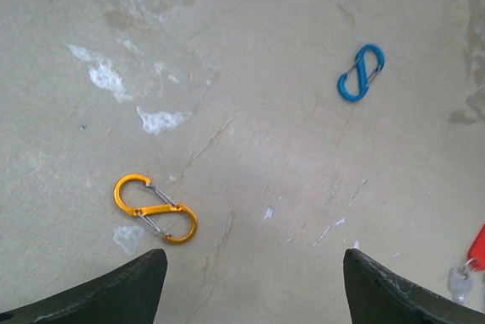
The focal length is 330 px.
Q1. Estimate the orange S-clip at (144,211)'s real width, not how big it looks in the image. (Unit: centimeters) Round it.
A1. ~2 centimeters

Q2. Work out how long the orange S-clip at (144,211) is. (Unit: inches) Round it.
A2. ~2 inches

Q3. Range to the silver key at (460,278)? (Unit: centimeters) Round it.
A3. ~27 centimeters

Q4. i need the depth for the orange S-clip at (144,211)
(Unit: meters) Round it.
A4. ~0.18 meters

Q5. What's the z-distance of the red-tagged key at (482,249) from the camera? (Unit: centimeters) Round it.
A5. ~28 centimeters

